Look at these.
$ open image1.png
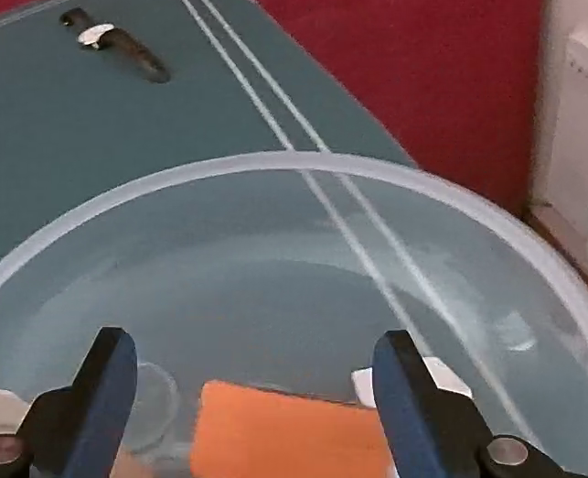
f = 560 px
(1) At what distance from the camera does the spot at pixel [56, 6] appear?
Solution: 0.470 meters
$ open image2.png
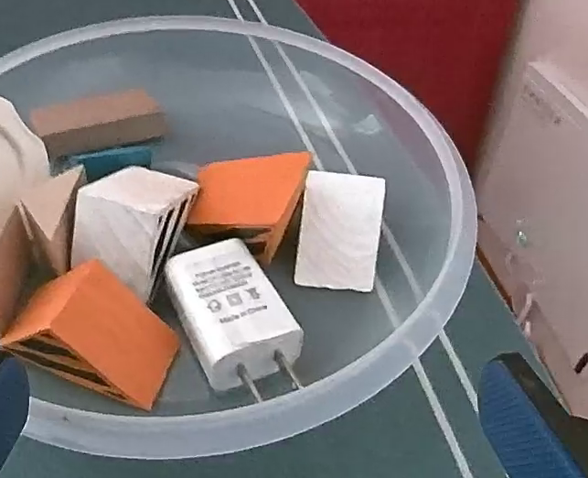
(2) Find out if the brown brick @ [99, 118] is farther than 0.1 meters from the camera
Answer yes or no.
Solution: Yes
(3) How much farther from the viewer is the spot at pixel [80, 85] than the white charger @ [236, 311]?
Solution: 0.088 meters
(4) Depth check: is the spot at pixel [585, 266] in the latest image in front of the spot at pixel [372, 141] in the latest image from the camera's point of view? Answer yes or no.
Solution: No
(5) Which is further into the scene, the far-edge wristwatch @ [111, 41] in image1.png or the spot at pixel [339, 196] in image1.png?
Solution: The far-edge wristwatch @ [111, 41] in image1.png
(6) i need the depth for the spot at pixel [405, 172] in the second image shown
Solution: 0.233 meters
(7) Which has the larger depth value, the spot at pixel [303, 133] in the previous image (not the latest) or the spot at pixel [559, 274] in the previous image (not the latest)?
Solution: The spot at pixel [303, 133] in the previous image (not the latest)
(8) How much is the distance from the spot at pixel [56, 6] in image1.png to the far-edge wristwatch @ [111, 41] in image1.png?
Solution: 0.163 meters
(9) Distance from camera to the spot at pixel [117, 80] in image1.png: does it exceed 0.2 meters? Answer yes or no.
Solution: Yes
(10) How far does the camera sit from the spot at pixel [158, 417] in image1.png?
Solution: 0.178 meters
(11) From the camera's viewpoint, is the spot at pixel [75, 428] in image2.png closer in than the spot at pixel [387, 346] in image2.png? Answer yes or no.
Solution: Yes
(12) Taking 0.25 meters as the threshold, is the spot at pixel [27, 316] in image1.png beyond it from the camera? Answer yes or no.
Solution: No
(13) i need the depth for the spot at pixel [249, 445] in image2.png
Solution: 0.130 meters
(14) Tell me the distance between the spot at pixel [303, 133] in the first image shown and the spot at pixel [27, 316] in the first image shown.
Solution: 0.159 meters
